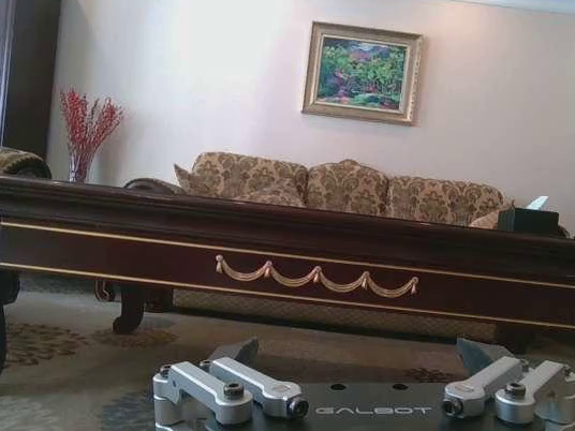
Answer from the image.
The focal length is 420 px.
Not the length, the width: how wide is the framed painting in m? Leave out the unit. 0.80
